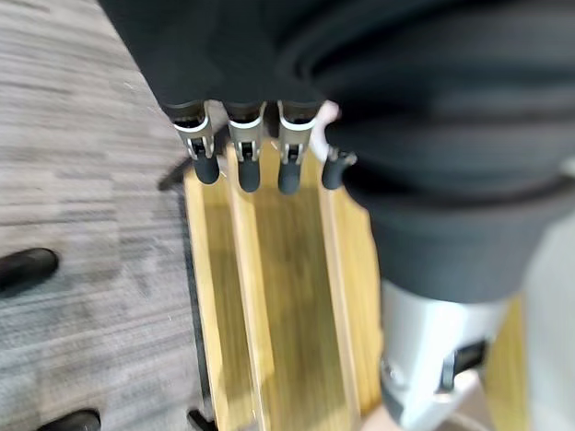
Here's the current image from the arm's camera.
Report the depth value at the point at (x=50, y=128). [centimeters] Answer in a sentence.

The point at (x=50, y=128) lies at roughly 55.2 cm from the camera.

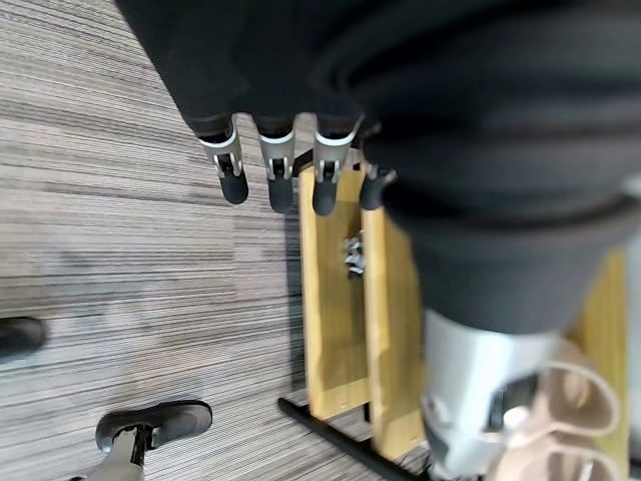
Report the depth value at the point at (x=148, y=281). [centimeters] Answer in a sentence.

The point at (x=148, y=281) lies at roughly 57.9 cm from the camera.

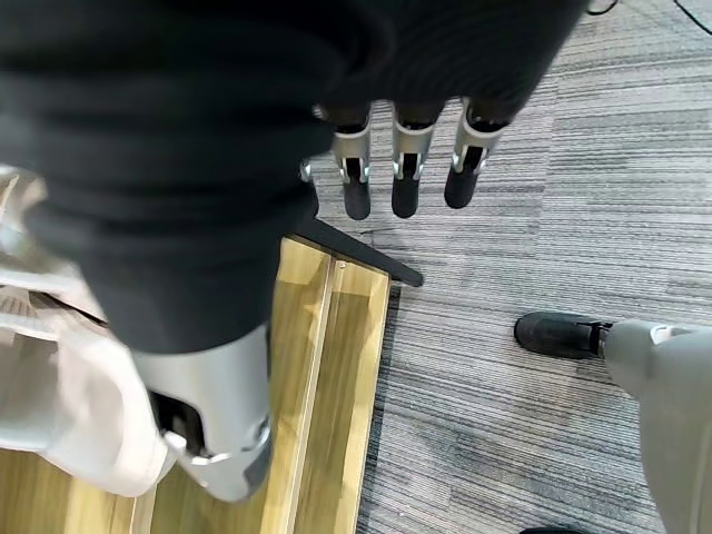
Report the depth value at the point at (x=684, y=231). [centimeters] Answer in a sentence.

The point at (x=684, y=231) lies at roughly 48.9 cm from the camera.

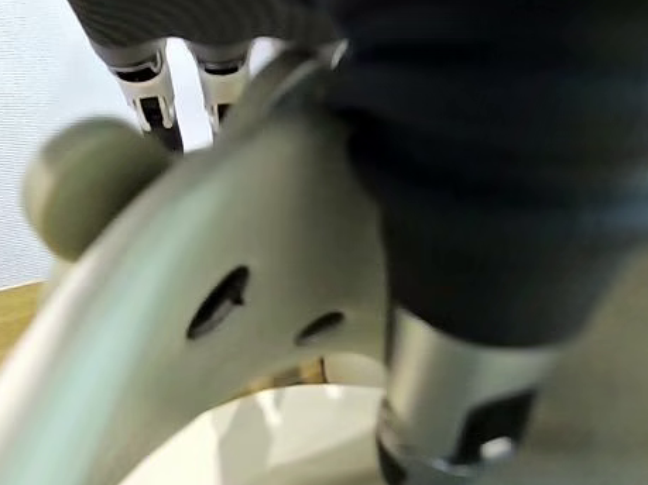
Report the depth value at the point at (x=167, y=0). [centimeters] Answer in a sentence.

The point at (x=167, y=0) lies at roughly 7.5 cm from the camera.

